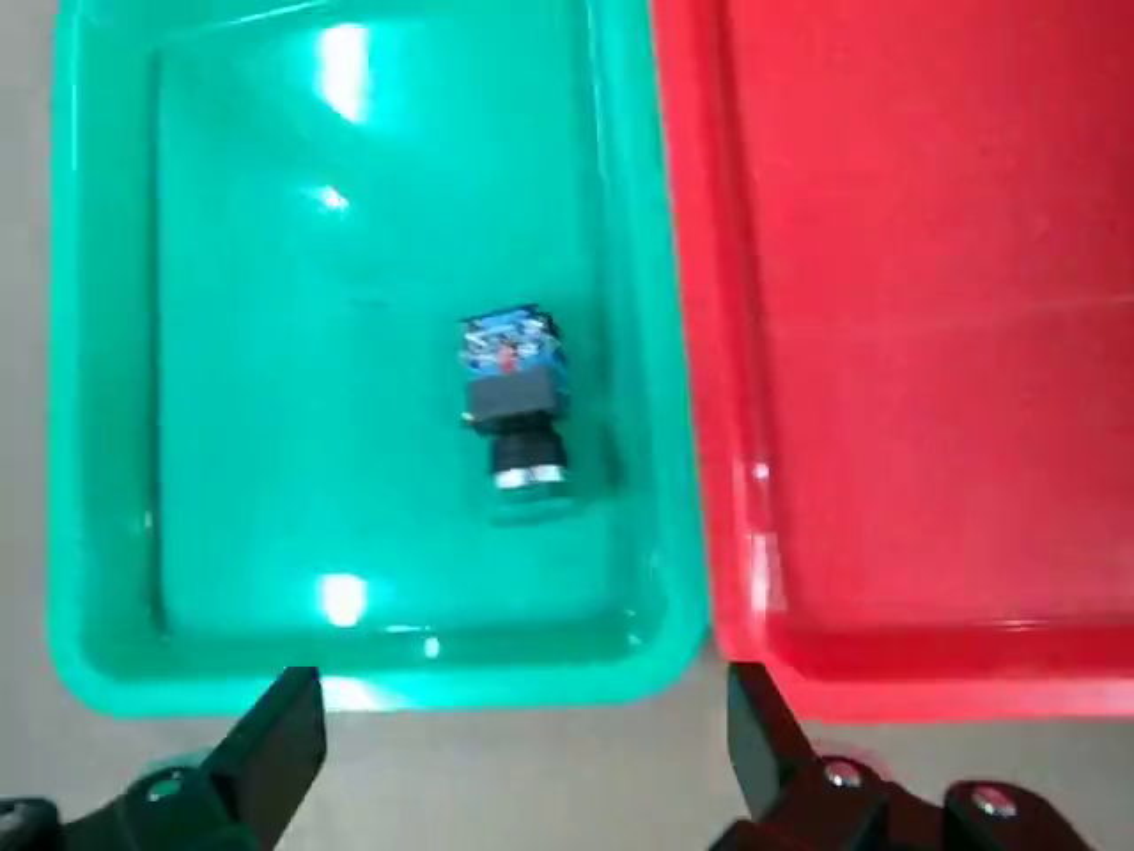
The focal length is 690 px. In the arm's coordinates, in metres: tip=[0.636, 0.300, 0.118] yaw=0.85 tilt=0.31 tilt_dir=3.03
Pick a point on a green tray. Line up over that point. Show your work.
Green tray: pixel (268, 426)
Going straight down, the gripper lands at: (600, 608)
Offset right in the picture ≈ -0.145 m
Offset up in the picture ≈ 0.076 m
Picture right, in the arm's axes = (cos(yaw), sin(yaw)) = (cos(0.85), sin(0.85)) = (0.660, 0.751)
Picture up, in the arm's axes = (-sin(yaw), cos(yaw)) = (-0.751, 0.660)
Move = offset right × picture right + offset up × picture up = -0.145 × (0.660, 0.751) + 0.076 × (-0.751, 0.660) = (-0.153, -0.059) m
Goal = tip + move = (0.636, 0.300) + (-0.153, -0.059) = (0.483, 0.241) m
Distance to move = √((-0.153)² + (-0.059)²) = 0.164 m
Lined up already (within 0.02 m)? 0.164 ≥ 0.02, so no
